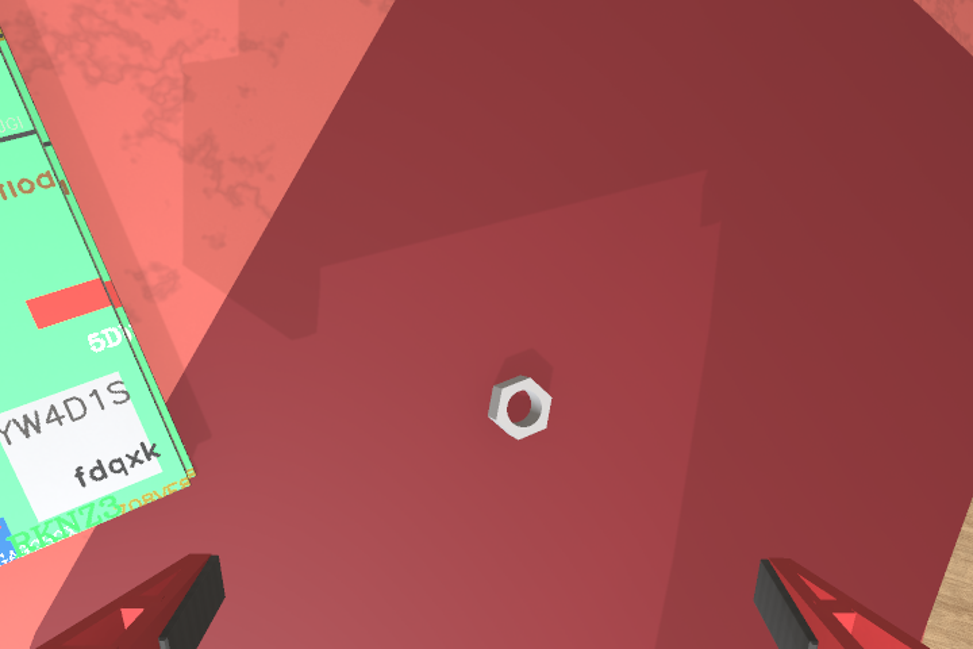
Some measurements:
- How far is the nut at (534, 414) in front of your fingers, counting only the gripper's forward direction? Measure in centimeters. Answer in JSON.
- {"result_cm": 7.3}
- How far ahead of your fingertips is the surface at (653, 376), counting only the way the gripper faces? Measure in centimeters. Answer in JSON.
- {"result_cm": 9.3}
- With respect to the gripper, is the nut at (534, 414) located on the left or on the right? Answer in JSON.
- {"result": "right"}
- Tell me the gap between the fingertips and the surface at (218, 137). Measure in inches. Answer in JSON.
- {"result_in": 5.1}
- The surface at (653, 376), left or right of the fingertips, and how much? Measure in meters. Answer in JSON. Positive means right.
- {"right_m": 0.053}
